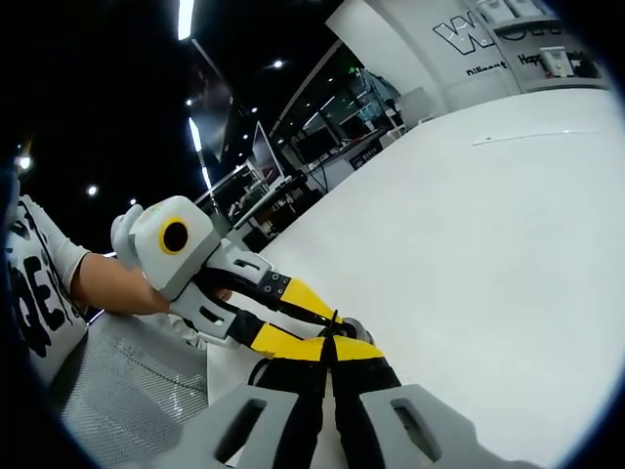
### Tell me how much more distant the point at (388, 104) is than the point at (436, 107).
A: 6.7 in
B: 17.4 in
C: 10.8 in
C

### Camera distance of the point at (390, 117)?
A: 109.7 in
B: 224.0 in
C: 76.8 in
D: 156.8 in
C

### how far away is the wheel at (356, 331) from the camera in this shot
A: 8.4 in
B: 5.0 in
B

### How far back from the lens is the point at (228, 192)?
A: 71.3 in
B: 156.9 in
B

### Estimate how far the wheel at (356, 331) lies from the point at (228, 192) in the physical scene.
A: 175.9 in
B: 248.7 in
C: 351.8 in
A

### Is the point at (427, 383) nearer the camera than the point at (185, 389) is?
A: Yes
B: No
A

